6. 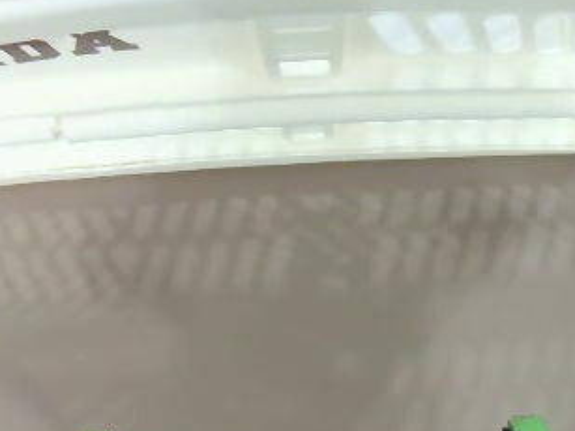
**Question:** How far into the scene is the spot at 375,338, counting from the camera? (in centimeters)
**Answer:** 24.4 cm

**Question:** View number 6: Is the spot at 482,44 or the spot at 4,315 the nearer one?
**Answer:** The spot at 482,44

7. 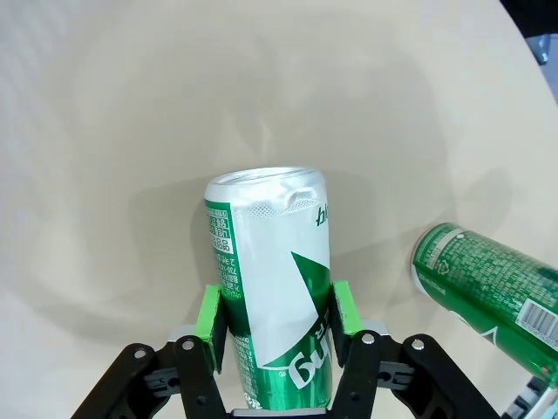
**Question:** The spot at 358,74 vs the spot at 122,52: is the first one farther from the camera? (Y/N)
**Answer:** Y

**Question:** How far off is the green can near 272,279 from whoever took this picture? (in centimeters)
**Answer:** 11.8 cm

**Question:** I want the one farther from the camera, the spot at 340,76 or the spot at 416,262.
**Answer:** The spot at 416,262

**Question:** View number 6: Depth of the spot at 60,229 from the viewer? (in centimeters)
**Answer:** 25.2 cm

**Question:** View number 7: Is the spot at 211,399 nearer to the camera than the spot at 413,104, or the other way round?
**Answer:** The spot at 211,399

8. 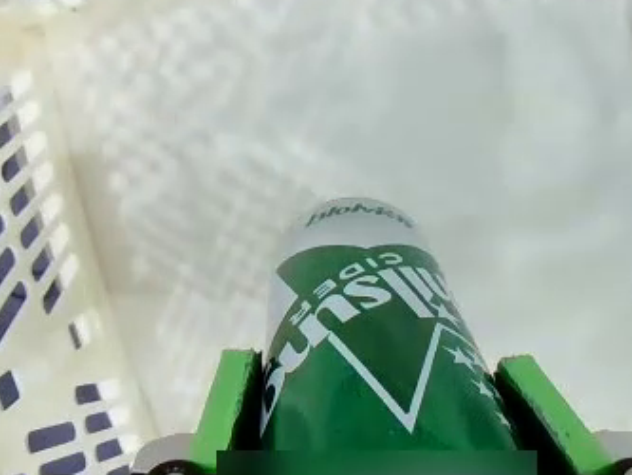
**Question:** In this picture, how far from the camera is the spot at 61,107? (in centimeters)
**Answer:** 25.3 cm

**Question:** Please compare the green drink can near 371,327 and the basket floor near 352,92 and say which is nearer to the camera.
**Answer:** The green drink can

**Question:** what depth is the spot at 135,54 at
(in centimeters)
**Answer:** 24.8 cm

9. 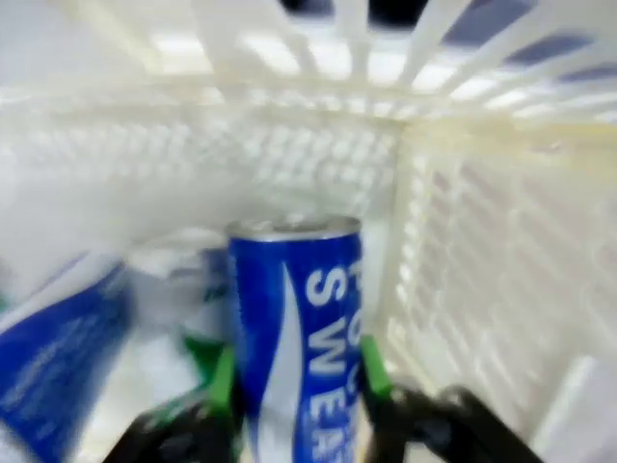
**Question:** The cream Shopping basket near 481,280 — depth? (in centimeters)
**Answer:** 12.1 cm

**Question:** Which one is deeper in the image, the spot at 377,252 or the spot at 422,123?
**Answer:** The spot at 377,252

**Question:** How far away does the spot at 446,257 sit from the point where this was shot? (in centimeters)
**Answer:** 14.6 cm

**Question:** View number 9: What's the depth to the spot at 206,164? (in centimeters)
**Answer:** 16.7 cm

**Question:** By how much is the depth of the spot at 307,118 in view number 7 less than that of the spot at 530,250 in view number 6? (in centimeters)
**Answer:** 8.6 cm

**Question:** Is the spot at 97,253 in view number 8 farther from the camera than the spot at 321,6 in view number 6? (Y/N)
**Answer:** Y

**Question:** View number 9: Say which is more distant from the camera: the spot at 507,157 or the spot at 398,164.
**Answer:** The spot at 398,164

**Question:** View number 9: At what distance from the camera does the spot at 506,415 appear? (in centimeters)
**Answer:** 9.7 cm

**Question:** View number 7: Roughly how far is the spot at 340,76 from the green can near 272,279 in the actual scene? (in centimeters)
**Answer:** 11.1 cm

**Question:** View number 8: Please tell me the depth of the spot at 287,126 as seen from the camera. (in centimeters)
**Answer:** 24.8 cm

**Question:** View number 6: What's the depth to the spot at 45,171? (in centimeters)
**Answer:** 23.8 cm

